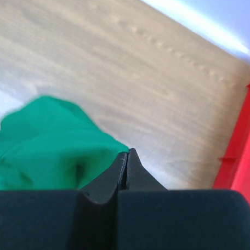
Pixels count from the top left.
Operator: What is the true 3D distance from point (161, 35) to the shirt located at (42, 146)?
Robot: 27.3cm
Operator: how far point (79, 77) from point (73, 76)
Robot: 0.9cm
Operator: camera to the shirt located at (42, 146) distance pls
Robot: 30.0cm
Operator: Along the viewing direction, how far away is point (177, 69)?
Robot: 37.6cm
